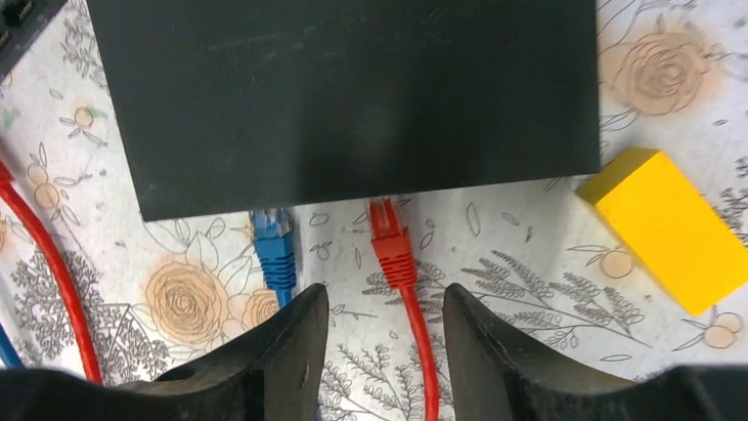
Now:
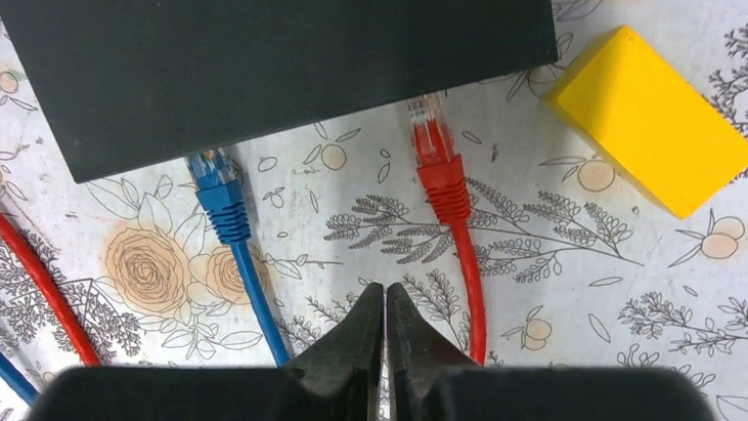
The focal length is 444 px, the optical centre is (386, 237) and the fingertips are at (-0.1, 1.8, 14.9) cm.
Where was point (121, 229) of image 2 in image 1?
[167, 262]
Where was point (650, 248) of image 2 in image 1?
[658, 332]
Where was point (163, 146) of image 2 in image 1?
[235, 200]
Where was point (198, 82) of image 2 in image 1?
[279, 149]
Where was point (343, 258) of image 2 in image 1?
[377, 312]
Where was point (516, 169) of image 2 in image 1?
[546, 251]
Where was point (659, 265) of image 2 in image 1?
[665, 348]
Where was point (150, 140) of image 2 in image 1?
[224, 193]
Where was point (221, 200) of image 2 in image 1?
[276, 250]
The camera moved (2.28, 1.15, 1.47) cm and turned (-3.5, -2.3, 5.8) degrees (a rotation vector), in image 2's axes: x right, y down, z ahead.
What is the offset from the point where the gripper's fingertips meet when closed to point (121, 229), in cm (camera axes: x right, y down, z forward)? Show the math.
Same point in image 1: (167, 262)
Lens distortion: small
With the camera's turn undone = (167, 262) rotated by (3.5, 2.3, -5.8) degrees = (192, 255)
Disparity in x = 192 - 121 = 71 px
Pixels from centre = 192 - 386 = -194 px
Depth = (focal length · move right - pixels from centre · move ahead) / disparity = (444 · 2.28 - (-194) · 1.47) / 71 = (1012.32 - (-285.18)) / 71 = 1297.5 / 71 = 18.3 cm
Right of the camera ≈ -11.1 cm
Down from the camera ≈ -0.3 cm
From the fingertips = (right, down, depth) - fingertips = (-11.1, -0.3, 18.3) - (-0.1, 1.8, 14.9) = (-11.0, -2.1, 3.4) cm
Between the fingers? no
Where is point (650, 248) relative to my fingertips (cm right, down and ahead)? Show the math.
Same point in image 1: (658, 332)
Lens distortion: small
With the camera's turn undone = (658, 332) rotated by (3.5, 2.3, -5.8) degrees = (687, 277)
Disparity in x = 687 - 650 = 37 px
Pixels from centre = 687 - 386 = 301 px
Depth = (focal length · move right - pixels from centre · move ahead) / disparity = (444 · 2.28 - 301 · 1.47) / 37 = (1012.32 - 442.47) / 37 = 569.85 / 37 = 15.4 cm
Right of the camera = (x - centre x) · depth / focal length = (650 - 386) · 15.4 / 444 = 9.2 cm
Down from the camera = (y - centre y) · depth / focal length = (248 - 237) · 15.4 / 444 = 0.4 cm
From the fingertips = (right, down, depth) - fingertips = (9.2, 0.4, 15.4) - (-0.1, 1.8, 14.9) = (9.3, -1.4, 0.5) cm
Between the fingers? no
